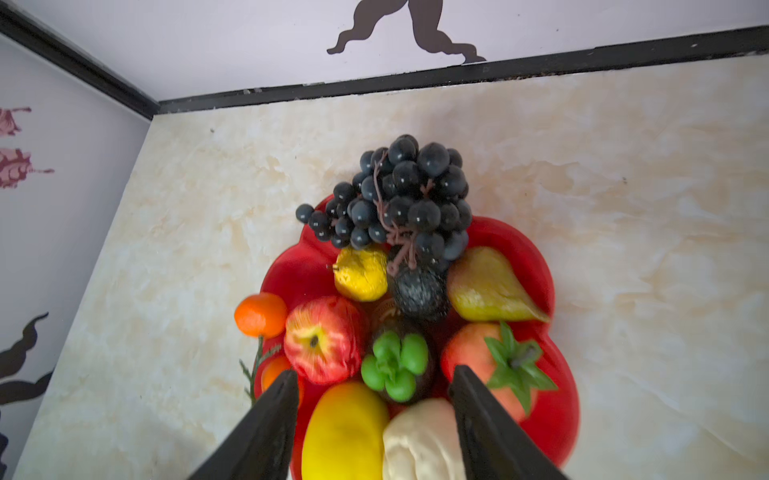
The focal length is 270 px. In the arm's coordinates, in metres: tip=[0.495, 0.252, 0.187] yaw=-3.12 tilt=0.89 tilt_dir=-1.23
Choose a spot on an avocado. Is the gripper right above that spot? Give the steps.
Avocado: at (417, 291)
Spot straight below the gripper: (434, 362)
Error right in the picture ≈ -0.007 m
Error up in the picture ≈ 0.047 m
Picture right, in the arm's axes = (cos(yaw), sin(yaw)) = (cos(-3.12), sin(-3.12)) = (-1.000, -0.022)
Picture up, in the arm's axes = (-sin(yaw), cos(yaw)) = (0.022, -1.000)
Move = error right × picture right + error up × picture up = -0.007 × (-1.000, -0.022) + 0.047 × (0.022, -1.000) = (0.008, -0.047) m
Goal = tip + move = (0.495, 0.252) + (0.008, -0.047) = (0.503, 0.205) m
Distance to move = √(0.008² + (-0.047)²) = 0.048 m
Lined up (within 0.02 m)? 0.048 ≥ 0.02, so no
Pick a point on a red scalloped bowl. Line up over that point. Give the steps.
Red scalloped bowl: at (520, 245)
Spot straight below the gripper: (434, 362)
Error right in the picture ≈ 0.068 m
Error up in the picture ≈ 0.075 m
Picture right, in the arm's axes = (cos(yaw), sin(yaw)) = (cos(-3.12), sin(-3.12)) = (-1.000, -0.022)
Picture up, in the arm's axes = (-sin(yaw), cos(yaw)) = (0.022, -1.000)
Move = error right × picture right + error up × picture up = 0.068 × (-1.000, -0.022) + 0.075 × (0.022, -1.000) = (-0.066, -0.076) m
Goal = tip + move = (0.495, 0.252) + (-0.066, -0.076) = (0.429, 0.176) m
Distance to move = √((-0.066)² + (-0.076)²) = 0.101 m
Lined up before the move (within 0.02 m)? 0.101 ≥ 0.02, so no
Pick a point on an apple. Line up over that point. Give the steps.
Apple: at (323, 338)
Spot straight below the gripper: (434, 362)
Error right in the picture ≈ -0.081 m
Error up in the picture ≈ 0.015 m
Picture right, in the arm's axes = (cos(yaw), sin(yaw)) = (cos(-3.12), sin(-3.12)) = (-1.000, -0.022)
Picture up, in the arm's axes = (-sin(yaw), cos(yaw)) = (0.022, -1.000)
Move = error right × picture right + error up × picture up = -0.081 × (-1.000, -0.022) + 0.015 × (0.022, -1.000) = (0.081, -0.013) m
Goal = tip + move = (0.495, 0.252) + (0.081, -0.013) = (0.576, 0.239) m
Distance to move = √(0.081² + (-0.013)²) = 0.082 m
Lined up before the move (within 0.02 m)? 0.082 ≥ 0.02, so no
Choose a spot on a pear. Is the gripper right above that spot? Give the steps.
Pear: at (487, 286)
Spot straight below the gripper: (434, 362)
Error right in the picture ≈ 0.042 m
Error up in the picture ≈ 0.046 m
Picture right, in the arm's axes = (cos(yaw), sin(yaw)) = (cos(-3.12), sin(-3.12)) = (-1.000, -0.022)
Picture up, in the arm's axes = (-sin(yaw), cos(yaw)) = (0.022, -1.000)
Move = error right × picture right + error up × picture up = 0.042 × (-1.000, -0.022) + 0.046 × (0.022, -1.000) = (-0.041, -0.047) m
Goal = tip + move = (0.495, 0.252) + (-0.041, -0.047) = (0.454, 0.205) m
Distance to move = √((-0.041)² + (-0.047)²) = 0.062 m
Lined up (within 0.02 m)? 0.062 ≥ 0.02, so no
